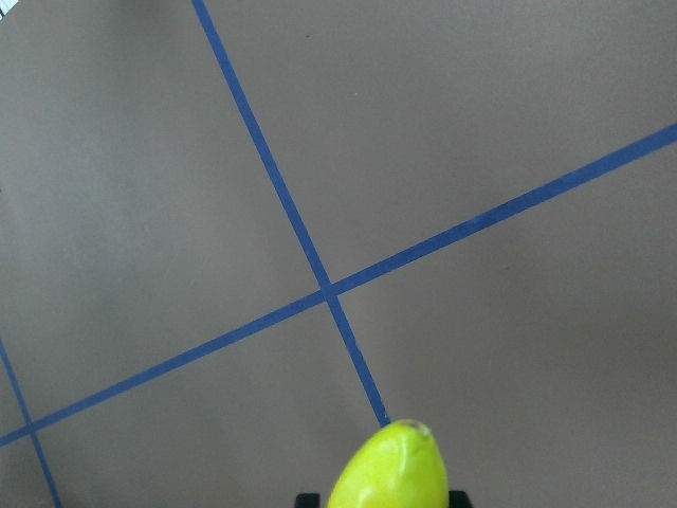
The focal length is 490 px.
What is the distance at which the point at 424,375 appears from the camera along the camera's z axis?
0.362m

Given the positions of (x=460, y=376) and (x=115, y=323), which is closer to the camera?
(x=460, y=376)

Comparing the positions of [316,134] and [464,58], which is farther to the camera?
[316,134]

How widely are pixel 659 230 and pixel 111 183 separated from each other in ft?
1.480

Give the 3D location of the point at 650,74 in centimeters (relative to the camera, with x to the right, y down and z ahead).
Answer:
(18.9, -10.8, 29.5)

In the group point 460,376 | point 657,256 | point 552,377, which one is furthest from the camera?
point 460,376

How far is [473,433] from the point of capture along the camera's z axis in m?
0.352

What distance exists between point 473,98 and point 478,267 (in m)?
0.116

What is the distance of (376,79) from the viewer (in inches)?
14.21

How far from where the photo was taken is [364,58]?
36.3cm

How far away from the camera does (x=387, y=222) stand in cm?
36.5

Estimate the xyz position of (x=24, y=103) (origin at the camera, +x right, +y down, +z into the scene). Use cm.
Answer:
(-32.8, -15.6, 50.7)

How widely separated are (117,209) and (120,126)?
78 millimetres

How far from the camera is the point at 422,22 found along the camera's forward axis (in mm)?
345

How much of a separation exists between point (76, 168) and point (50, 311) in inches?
6.09

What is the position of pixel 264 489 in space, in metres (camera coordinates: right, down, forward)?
(-0.064, 0.207, 0.425)

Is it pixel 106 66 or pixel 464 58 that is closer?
pixel 464 58

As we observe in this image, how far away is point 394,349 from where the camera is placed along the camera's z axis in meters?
0.370

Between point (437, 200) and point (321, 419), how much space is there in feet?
0.654

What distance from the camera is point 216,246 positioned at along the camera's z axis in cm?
42.6

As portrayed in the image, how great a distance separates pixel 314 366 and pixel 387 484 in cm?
27.6

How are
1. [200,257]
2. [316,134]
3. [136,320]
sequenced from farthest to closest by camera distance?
[136,320]
[200,257]
[316,134]

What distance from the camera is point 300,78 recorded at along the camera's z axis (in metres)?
0.384
